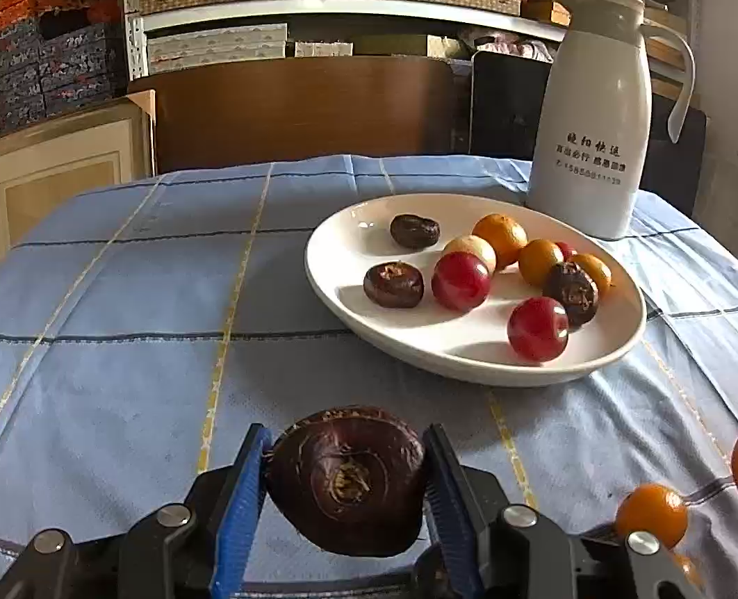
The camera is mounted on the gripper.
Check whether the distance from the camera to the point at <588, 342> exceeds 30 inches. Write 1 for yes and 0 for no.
0
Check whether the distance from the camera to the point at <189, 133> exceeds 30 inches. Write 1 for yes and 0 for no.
1
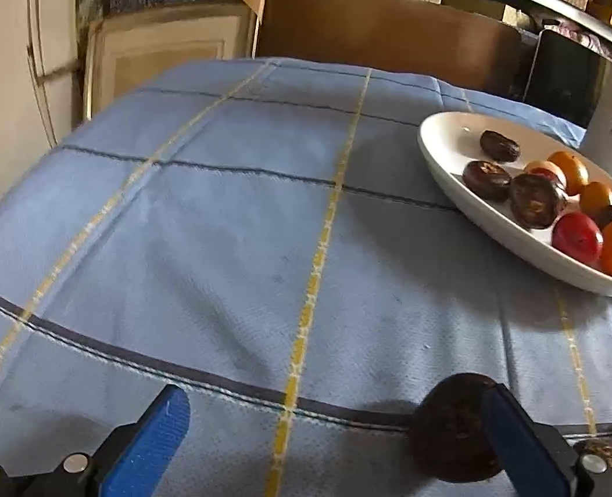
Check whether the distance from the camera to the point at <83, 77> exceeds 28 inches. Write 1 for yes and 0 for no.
1
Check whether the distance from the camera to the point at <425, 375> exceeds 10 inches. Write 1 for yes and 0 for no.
0
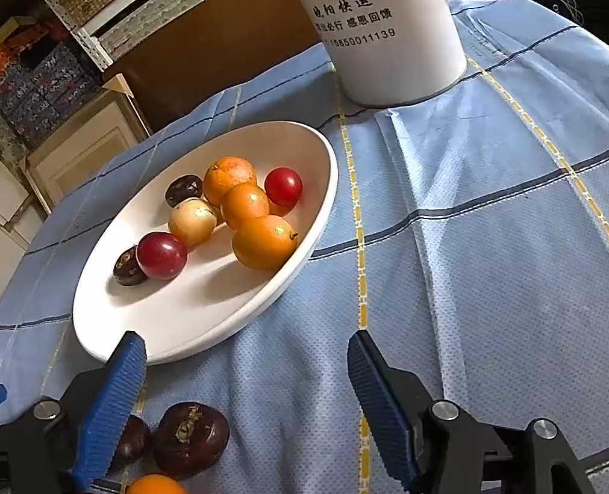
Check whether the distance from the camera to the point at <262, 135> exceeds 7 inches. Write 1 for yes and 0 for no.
1
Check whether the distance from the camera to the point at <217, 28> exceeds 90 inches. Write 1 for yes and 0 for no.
0
